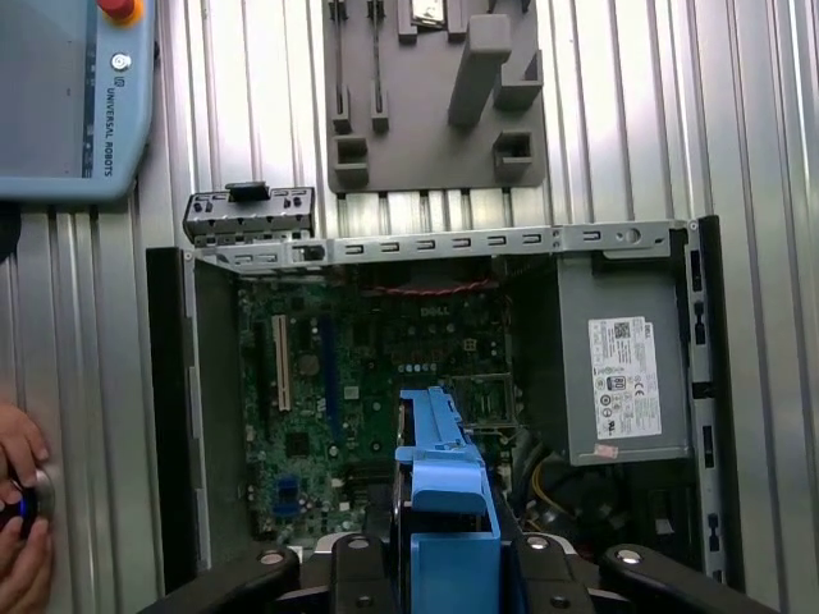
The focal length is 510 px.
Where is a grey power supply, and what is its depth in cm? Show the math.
Position in the image: (627, 372)
Opposite edges: (594, 255), (610, 461)
Span in pixels = √((610 − 594)² + (461 − 255)²) = 207 px
Actual span ≈ 13.3 cm
Depth = focal length × actual span ÷ span in pixels = 510 × 13.3 ÷ 207 = 32.8 cm
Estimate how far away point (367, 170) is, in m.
0.451
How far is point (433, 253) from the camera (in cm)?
31.2
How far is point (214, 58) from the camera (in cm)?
49.0
